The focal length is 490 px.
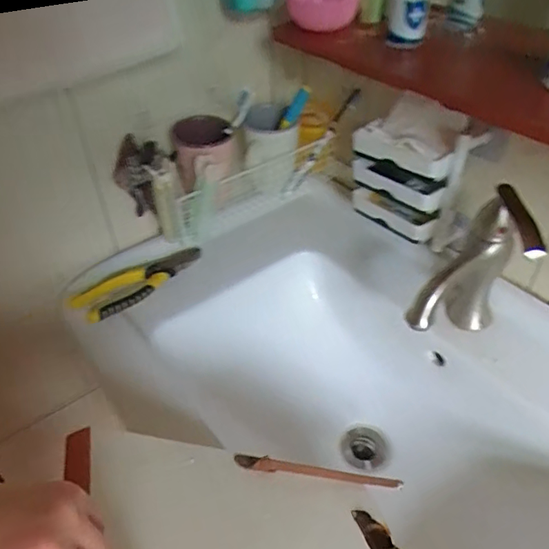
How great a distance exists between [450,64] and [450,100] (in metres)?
0.040

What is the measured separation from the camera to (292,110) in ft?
1.973

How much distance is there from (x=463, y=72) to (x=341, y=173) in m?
0.218

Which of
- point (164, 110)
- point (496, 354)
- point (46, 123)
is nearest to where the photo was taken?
point (46, 123)

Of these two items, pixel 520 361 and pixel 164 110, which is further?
pixel 164 110

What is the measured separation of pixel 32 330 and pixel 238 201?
1.098 feet

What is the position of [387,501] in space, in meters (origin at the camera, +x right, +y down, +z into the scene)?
(0.135, 0.272, 0.586)

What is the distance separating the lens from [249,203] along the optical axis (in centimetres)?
67.7

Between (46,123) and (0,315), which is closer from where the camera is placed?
(46,123)

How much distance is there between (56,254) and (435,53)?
0.536 m

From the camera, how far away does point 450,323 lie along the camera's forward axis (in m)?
0.605

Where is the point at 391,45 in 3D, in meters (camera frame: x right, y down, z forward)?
(0.118, -0.231, 0.494)

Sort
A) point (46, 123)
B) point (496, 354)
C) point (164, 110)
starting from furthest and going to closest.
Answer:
point (164, 110) > point (496, 354) > point (46, 123)

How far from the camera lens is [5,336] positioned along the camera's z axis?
2.203ft

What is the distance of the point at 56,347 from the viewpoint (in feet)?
2.248

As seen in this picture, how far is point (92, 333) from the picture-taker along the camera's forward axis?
673 millimetres

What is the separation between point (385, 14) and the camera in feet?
1.727

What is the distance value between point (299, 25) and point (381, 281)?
0.332m

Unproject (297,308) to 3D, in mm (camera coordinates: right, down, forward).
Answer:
(32, 48, 685)

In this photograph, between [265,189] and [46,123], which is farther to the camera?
[265,189]

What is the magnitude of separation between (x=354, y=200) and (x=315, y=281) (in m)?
0.123

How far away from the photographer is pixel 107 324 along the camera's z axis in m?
0.664

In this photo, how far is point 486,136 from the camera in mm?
533
